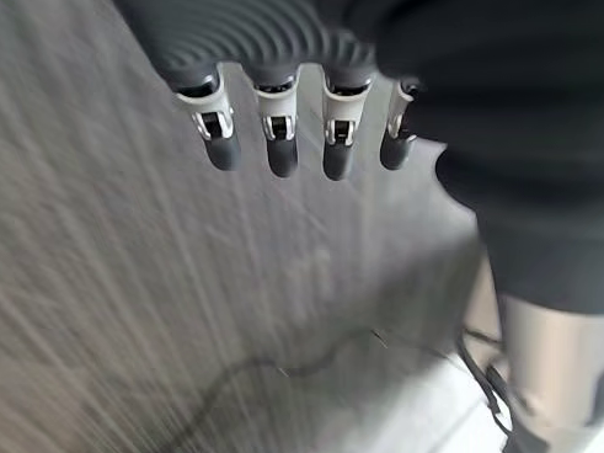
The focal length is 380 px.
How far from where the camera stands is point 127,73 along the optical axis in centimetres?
57.2

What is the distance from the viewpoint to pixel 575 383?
0.197ft

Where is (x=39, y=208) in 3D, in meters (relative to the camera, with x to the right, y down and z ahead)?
(-0.372, -0.023, 0.591)

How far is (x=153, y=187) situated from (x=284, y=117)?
0.563m

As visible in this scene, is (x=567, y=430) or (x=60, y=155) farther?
(x=60, y=155)

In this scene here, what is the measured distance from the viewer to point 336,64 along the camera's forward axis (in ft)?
0.255

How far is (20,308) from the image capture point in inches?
25.14

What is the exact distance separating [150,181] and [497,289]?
2.160 ft

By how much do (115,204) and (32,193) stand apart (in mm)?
103

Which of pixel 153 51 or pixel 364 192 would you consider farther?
pixel 364 192

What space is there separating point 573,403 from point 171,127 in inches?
25.58

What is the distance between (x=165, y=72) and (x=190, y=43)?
1.5cm

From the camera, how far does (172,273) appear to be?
29.61 inches

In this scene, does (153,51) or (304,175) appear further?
(304,175)

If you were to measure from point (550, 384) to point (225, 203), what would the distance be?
0.710 meters

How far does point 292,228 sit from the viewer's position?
864 mm

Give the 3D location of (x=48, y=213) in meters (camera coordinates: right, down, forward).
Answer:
(-0.366, -0.017, 0.601)

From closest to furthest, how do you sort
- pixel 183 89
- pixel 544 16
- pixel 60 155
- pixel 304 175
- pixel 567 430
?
pixel 544 16 → pixel 567 430 → pixel 183 89 → pixel 60 155 → pixel 304 175

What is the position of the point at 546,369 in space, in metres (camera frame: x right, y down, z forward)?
(0.043, 0.025, 0.062)

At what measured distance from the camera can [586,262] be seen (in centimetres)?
5.0

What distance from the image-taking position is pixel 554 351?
60 mm

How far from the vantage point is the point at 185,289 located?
0.781 metres

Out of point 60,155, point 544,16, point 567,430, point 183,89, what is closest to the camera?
point 544,16
